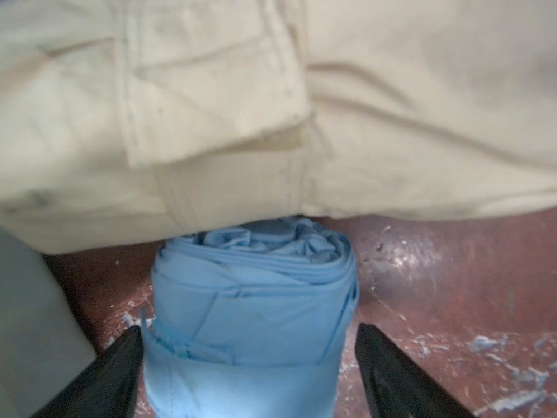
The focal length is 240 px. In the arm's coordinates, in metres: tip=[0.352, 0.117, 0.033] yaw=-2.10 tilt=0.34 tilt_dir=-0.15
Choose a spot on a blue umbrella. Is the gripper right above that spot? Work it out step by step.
Blue umbrella: pixel (255, 287)
Where the gripper would land: (252, 337)
Error right in the image ≈ 0.003 m
Error up in the image ≈ 0.032 m
Image right, in the arm's axes = (cos(yaw), sin(yaw)) = (cos(-2.10), sin(-2.10)) = (-0.505, -0.863)
Image up, in the arm's axes = (-sin(yaw), cos(yaw)) = (0.863, -0.505)
Move = error right × image right + error up × image up = 0.003 × (-0.505, -0.863) + 0.032 × (0.863, -0.505) = (0.026, -0.019) m
New position = tip + move = (0.352, 0.117) + (0.026, -0.019) = (0.378, 0.098) m
Distance to move = √(0.026² + (-0.019)²) = 0.032 m
Lined up (within 0.02 m)? 0.032 ≥ 0.02, so no
